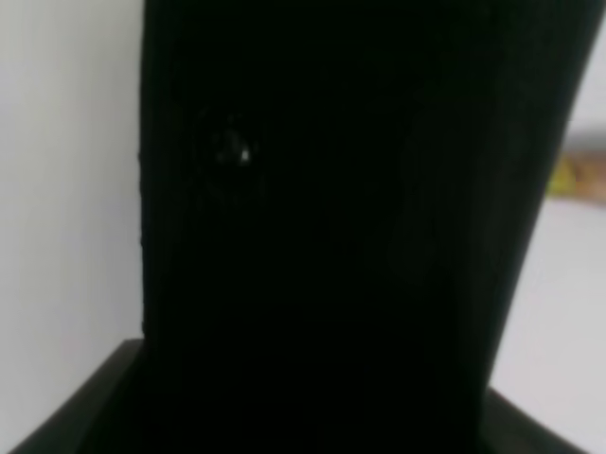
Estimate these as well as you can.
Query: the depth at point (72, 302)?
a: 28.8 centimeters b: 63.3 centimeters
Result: a: 28.8 centimeters
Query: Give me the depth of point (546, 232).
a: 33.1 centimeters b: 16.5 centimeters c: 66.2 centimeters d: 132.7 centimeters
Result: a: 33.1 centimeters
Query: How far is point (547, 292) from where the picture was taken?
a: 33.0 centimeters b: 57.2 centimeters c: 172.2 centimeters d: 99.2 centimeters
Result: a: 33.0 centimeters
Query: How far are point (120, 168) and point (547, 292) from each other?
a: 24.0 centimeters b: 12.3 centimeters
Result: a: 24.0 centimeters
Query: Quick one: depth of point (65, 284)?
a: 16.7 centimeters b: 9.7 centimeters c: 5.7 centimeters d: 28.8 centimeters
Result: d: 28.8 centimeters
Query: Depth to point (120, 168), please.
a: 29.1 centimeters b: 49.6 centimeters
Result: a: 29.1 centimeters
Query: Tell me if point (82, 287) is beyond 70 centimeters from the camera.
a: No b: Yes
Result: a: No
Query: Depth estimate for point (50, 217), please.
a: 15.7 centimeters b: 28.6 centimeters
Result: b: 28.6 centimeters
